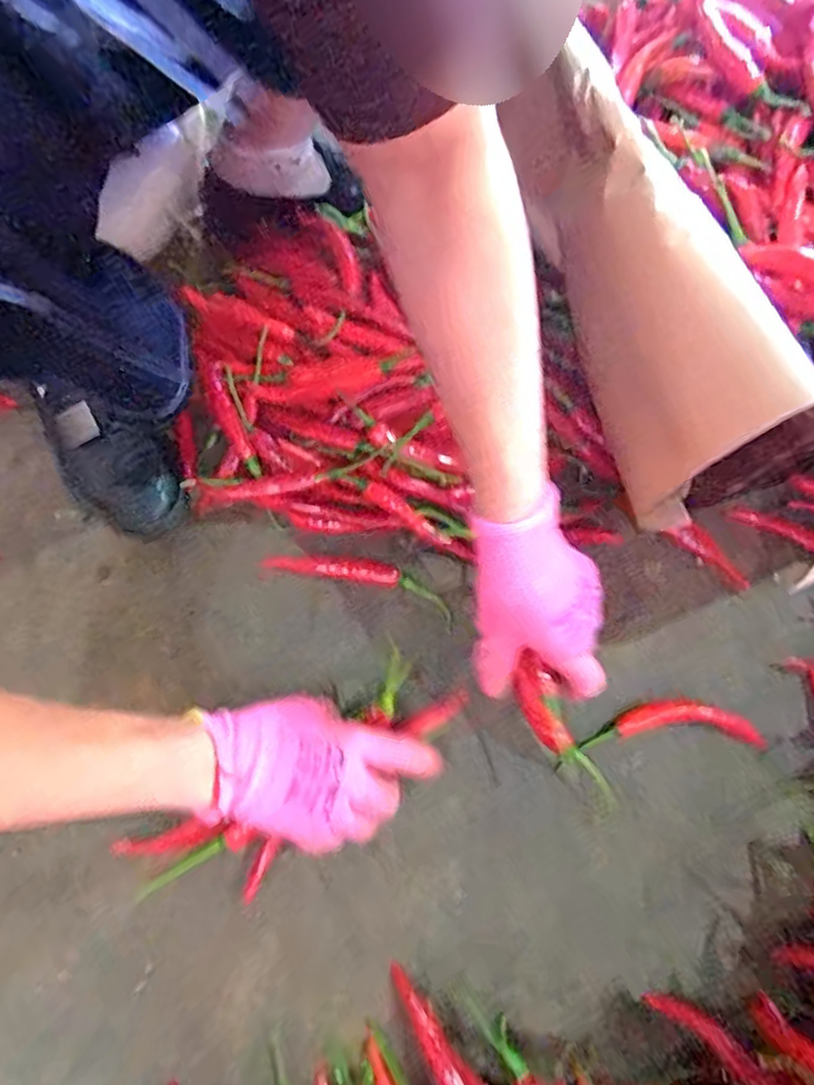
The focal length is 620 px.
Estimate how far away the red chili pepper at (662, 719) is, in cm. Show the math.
Edges: (579, 743), (767, 742)
Physical span ≈ 14.4 cm
Span in the image = √((767 − 579)² + (743 − 742)²) = 188 px
Depth = focal length × physical span ÷ span in the image = 620 × 14.4 ÷ 188 = 47.5 cm
